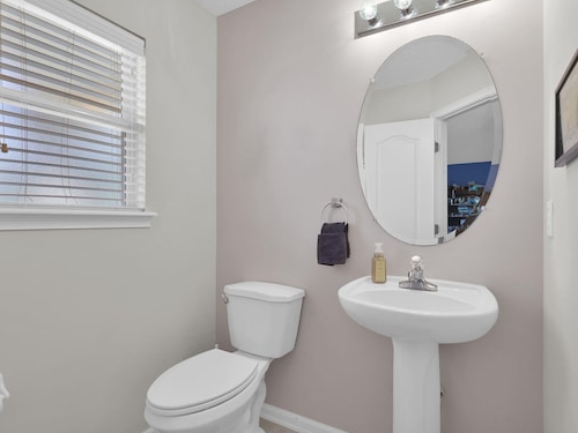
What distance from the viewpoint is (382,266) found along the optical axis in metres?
1.47

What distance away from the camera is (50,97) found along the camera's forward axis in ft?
4.58

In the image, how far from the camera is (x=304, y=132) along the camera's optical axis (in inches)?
70.3

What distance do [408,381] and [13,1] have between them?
2.10 meters

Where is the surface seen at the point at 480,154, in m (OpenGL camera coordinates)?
(0.81, 0.26, -1.36)

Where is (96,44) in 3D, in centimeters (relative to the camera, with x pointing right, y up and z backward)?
(-90, 81, -158)

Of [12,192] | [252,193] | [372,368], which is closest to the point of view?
[12,192]

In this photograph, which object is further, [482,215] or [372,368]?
[372,368]

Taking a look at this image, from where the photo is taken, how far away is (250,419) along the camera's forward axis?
1664 millimetres

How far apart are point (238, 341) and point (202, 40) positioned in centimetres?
178

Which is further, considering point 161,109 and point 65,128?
point 161,109

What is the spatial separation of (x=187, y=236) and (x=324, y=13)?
4.70 feet

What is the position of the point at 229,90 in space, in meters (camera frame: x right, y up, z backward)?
(-0.37, 0.78, -2.06)

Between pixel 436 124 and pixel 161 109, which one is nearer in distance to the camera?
pixel 436 124

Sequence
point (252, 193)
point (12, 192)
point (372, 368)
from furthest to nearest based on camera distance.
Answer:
1. point (252, 193)
2. point (372, 368)
3. point (12, 192)

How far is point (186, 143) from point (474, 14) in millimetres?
1551

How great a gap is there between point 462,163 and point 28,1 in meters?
1.86

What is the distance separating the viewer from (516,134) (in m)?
1.29

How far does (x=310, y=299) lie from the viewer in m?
1.77

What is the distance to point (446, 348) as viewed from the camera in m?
1.42

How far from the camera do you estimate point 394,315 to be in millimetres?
1078

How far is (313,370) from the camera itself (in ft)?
5.81
